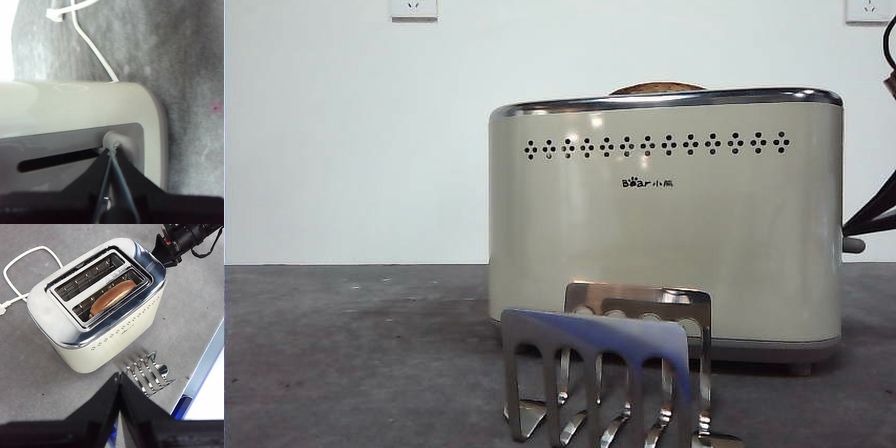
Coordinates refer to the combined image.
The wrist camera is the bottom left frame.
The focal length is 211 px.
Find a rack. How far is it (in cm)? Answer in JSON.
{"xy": [148, 374], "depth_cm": 49.8}
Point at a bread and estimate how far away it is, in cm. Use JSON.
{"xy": [113, 296], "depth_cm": 35.6}
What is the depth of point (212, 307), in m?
0.576
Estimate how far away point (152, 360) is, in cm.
51.2
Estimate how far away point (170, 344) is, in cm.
53.0
